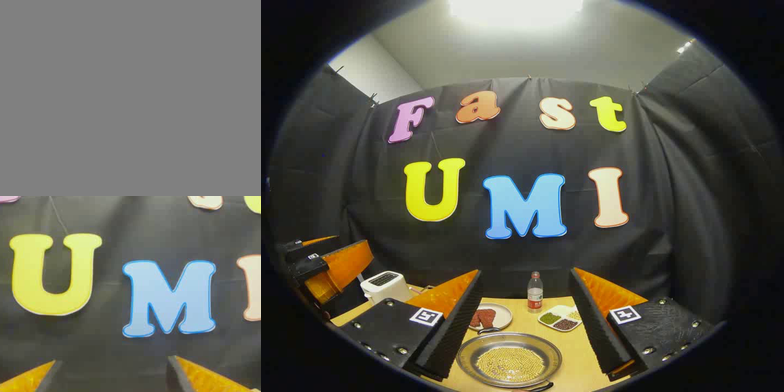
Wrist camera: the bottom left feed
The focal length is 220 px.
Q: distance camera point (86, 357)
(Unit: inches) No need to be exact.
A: That's 29 inches.
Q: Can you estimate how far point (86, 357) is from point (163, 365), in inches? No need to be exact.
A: Estimated: 11 inches.
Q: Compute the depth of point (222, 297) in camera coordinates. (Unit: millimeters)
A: The depth is 809 millimeters.
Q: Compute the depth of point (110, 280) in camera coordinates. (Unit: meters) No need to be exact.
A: I'd say 0.77 meters.
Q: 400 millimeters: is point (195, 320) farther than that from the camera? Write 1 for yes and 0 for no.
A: 1
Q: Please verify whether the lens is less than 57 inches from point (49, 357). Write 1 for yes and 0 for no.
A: 1
